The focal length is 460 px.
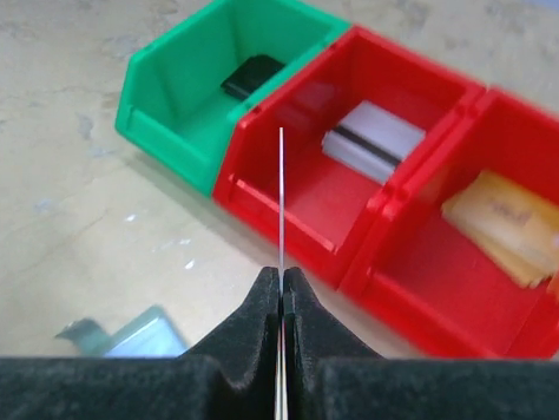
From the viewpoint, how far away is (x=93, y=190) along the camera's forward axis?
40.6 cm

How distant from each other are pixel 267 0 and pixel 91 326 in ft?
1.012

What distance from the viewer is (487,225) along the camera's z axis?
1.130 ft

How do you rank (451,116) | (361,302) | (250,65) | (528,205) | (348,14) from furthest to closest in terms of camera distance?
(348,14) > (250,65) > (528,205) > (451,116) > (361,302)

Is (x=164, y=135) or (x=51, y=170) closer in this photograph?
(x=164, y=135)

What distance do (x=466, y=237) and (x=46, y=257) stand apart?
1.084ft

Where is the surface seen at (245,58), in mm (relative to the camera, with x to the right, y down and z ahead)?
(-33, -150, 465)

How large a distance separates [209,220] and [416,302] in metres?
0.180

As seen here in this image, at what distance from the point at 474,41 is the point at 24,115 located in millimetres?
465

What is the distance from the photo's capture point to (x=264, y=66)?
46.1 cm

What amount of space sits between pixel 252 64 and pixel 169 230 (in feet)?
0.634

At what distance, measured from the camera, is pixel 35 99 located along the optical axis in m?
0.478

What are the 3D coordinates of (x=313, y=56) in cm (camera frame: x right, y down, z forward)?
(2.6, -11.9, 36.2)

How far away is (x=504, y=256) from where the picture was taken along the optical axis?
0.333 meters

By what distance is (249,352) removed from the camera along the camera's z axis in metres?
0.080

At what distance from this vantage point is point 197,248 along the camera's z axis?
0.366 metres

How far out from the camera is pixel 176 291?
0.346m

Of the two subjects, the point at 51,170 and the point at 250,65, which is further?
the point at 250,65

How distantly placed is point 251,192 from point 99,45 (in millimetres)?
310

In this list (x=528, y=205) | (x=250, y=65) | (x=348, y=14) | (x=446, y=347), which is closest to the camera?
(x=446, y=347)

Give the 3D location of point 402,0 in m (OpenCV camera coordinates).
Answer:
(0.140, -0.237, 0.530)

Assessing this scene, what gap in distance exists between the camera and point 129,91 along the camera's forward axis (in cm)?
38.4
